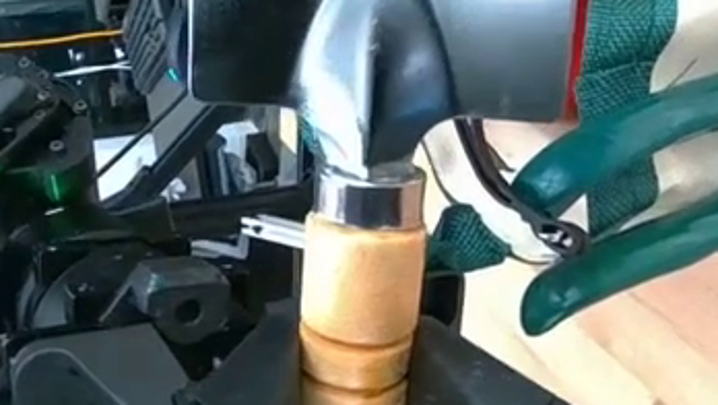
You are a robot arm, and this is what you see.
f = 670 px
Query: Out of the trowel seen at [378, 38] and the point at [60, 370], which one is the farther away?
Result: The point at [60, 370], I'd say.
Query: Compute the depth of the point at [337, 313] in camera coordinates.
Result: It's about 9.1cm away.
Query: What's the distance from my viewpoint to the point at [211, 9]?
Result: The depth is 8.6cm.
